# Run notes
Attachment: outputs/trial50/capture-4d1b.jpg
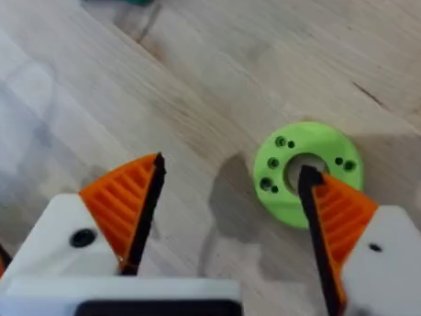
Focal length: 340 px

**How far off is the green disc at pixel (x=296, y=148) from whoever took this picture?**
273 mm

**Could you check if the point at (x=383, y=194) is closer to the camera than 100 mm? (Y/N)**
N

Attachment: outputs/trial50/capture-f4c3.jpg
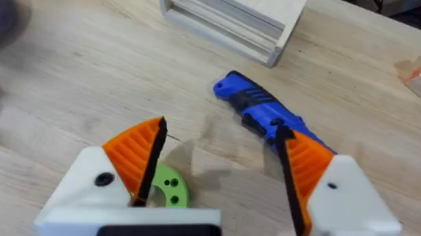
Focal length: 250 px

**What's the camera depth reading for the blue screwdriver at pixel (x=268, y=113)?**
300 mm

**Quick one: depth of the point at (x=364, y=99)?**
354 mm

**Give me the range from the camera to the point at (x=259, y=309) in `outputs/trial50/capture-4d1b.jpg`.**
304 mm

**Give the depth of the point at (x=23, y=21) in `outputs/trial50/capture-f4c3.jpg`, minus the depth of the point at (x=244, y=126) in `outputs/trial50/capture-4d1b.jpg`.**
53 mm

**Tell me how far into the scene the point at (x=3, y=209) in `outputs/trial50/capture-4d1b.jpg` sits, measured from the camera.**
407 mm

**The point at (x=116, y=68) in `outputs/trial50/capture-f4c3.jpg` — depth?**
348 mm

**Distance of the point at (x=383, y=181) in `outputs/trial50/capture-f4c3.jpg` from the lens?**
323 mm

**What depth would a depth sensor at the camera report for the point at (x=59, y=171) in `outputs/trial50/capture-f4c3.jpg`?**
307 mm

